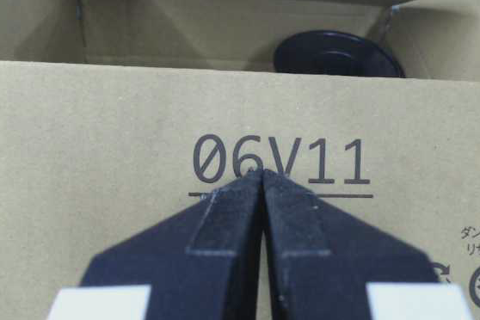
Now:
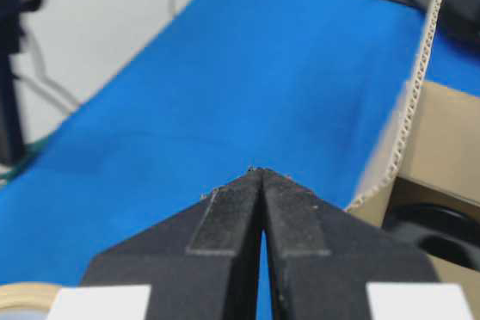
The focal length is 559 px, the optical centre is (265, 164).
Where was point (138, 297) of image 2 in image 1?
on the gripper
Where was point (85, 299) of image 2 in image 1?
on the gripper
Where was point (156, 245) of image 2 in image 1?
on the gripper
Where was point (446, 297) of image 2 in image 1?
on the gripper
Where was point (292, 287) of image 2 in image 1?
on the gripper
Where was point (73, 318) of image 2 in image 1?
on the gripper
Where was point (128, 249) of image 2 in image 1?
on the gripper
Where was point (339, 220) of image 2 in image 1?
on the gripper
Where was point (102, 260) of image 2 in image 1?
on the gripper
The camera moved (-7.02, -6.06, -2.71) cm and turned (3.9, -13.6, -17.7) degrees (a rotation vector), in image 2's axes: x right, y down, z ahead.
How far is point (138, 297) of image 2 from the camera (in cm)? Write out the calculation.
Match in image 1: it moves with the camera, so can't triangulate
Depth by eye: about 8.2 cm
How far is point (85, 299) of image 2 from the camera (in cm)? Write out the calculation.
Match in image 1: it moves with the camera, so can't triangulate
Depth by eye: about 8.1 cm
